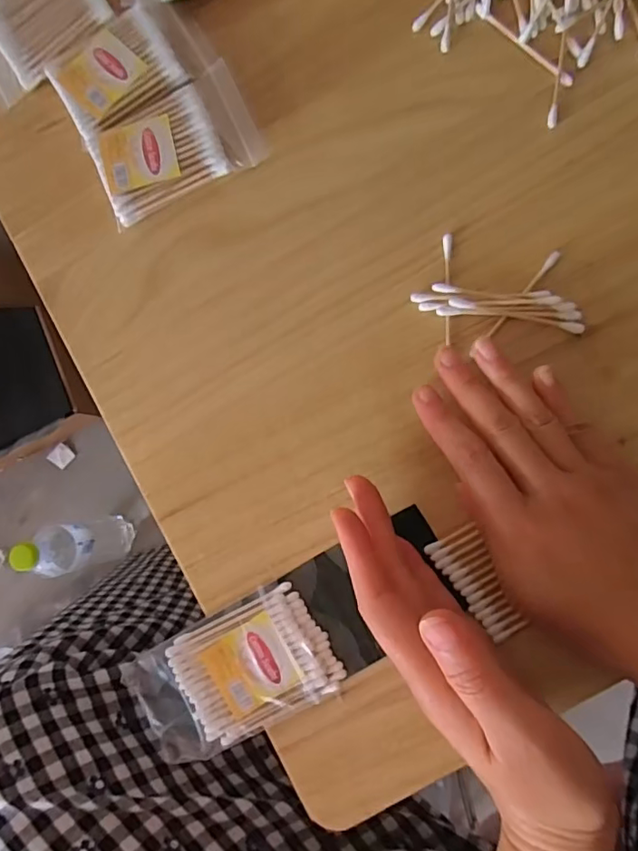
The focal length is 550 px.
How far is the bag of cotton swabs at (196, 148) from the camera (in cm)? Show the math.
Endpoints: (100, 180), (247, 107)
Real size ~ 9.5 cm
Size in pixels = sqrt((247 - 100)**2 + (180 - 107)**2) = 164 px
Distance from the camera = focal length * real size / size in pixels = 550 * 9.5 / 164 = 31.9 cm
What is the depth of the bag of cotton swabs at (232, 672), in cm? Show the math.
Endpoints: (149, 724), (327, 634)
Real size ~ 10.8 cm
Size in pixels = sqrt((327 - 149)**2 + (724 - 634)**2) = 199 px
Distance from the camera = focal length * real size / size in pixels = 550 * 10.8 / 199 = 29.8 cm
